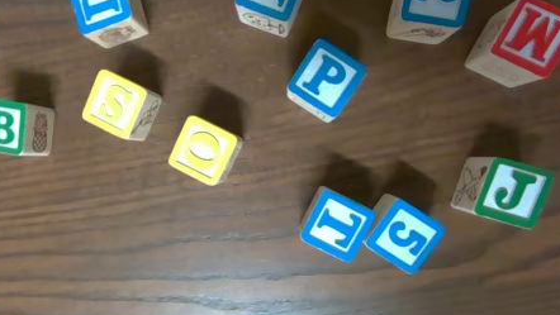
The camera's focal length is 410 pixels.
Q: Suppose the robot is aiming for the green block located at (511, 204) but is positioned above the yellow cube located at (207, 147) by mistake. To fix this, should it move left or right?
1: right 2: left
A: 1
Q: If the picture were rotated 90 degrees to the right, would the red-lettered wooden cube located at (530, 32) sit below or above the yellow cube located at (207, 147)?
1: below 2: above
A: 1
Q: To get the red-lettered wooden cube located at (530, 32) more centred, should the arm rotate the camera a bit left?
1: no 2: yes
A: 1
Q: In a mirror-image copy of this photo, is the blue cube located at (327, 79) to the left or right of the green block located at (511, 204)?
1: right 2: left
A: 1
